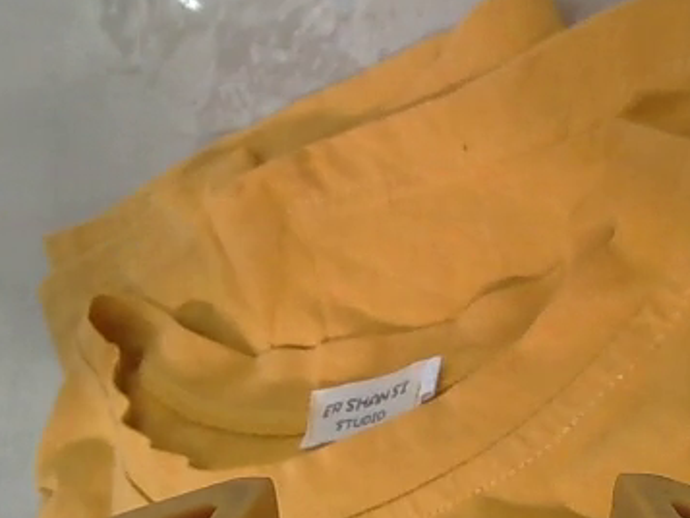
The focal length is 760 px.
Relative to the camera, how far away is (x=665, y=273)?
0.437 feet

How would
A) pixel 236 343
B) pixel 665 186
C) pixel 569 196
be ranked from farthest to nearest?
pixel 236 343 → pixel 569 196 → pixel 665 186

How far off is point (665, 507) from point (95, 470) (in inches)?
9.40

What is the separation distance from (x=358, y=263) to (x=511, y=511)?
7.8 centimetres

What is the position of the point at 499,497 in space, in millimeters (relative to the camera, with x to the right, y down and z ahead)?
(32, 49, 154)

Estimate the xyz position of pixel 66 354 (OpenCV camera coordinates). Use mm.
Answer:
(-103, 36, 301)

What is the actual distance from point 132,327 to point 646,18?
0.642 feet

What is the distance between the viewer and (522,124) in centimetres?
16.5

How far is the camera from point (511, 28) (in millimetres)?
166

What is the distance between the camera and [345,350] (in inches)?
8.02

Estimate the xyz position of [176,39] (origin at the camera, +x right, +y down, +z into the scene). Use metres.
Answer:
(-0.059, -0.078, 0.276)

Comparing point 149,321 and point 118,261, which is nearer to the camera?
point 149,321

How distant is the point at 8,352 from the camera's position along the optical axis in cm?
36.5

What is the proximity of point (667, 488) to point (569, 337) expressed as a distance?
6.4 cm

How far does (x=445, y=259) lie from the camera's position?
187 mm

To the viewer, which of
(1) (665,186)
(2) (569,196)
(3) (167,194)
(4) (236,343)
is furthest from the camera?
(3) (167,194)

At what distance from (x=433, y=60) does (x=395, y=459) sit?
3.85 inches

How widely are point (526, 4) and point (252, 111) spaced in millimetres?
109

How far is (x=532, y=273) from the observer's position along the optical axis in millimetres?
170

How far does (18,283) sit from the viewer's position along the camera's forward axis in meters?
0.359

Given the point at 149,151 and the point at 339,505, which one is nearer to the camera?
the point at 339,505

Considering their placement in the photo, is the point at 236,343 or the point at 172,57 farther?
the point at 172,57

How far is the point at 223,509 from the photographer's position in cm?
8.5
